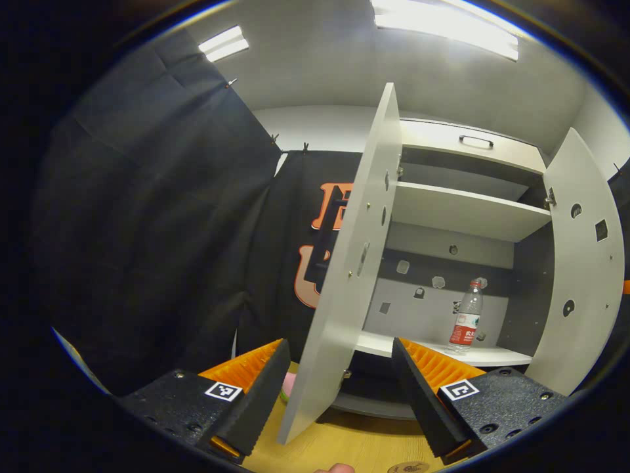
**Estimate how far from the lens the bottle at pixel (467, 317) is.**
Around 36.3 cm.

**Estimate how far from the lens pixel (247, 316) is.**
Around 96.5 cm.

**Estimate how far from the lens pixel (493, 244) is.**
Around 55.4 cm.

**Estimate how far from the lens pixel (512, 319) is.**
Around 38.8 cm.

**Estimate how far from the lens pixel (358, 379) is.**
Around 52.2 cm.

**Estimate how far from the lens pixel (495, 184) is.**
Around 49.5 cm.

